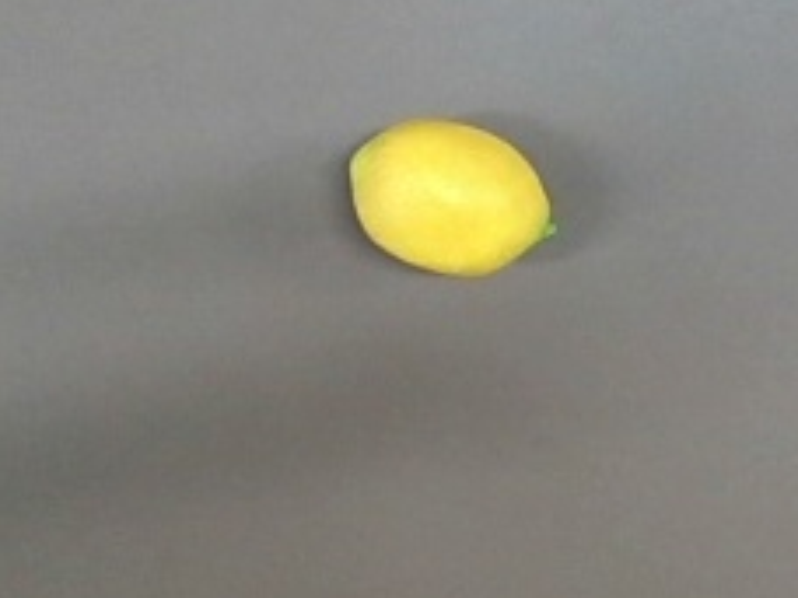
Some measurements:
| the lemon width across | 8.0cm |
